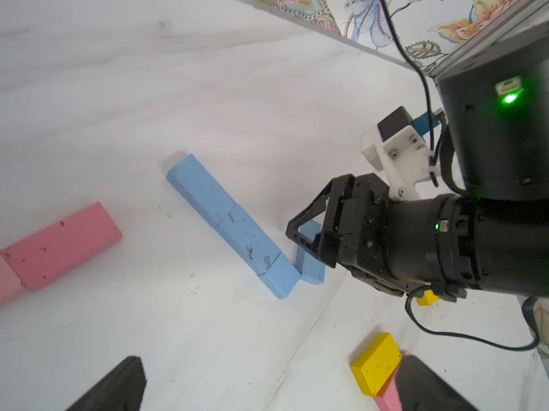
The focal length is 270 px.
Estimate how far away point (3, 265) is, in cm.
15.8
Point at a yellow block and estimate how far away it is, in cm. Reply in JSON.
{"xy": [374, 367], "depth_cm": 27.3}
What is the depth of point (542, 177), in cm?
10.2
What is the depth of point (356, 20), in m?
0.501
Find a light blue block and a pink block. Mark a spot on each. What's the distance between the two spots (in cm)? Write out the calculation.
Light blue block: at (281, 276), depth ≈ 25.0 cm
Pink block: at (58, 248), depth ≈ 17.4 cm
Difference across the image ≈ 15.2 cm
Depth difference = 25.0 - 17.4 = 7.6 cm
Distance = sqrt(difference across the image^2 + depth difference^2) = sqrt(15.2^2 + 7.6^2) = 17.0 cm
